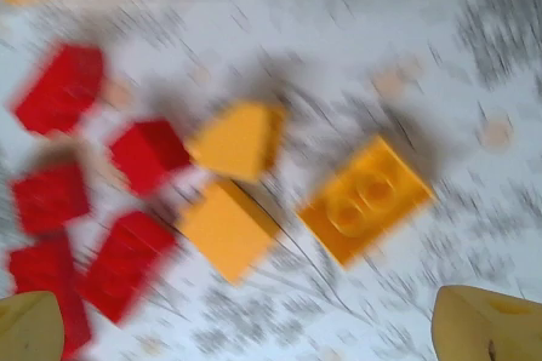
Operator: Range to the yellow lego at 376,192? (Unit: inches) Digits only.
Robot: 7.3
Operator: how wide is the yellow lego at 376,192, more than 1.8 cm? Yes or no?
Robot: Yes.
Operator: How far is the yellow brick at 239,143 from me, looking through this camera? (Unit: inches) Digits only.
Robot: 7.7
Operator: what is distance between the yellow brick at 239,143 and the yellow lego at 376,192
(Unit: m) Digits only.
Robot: 0.058
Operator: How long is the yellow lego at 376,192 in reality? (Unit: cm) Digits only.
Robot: 4.6
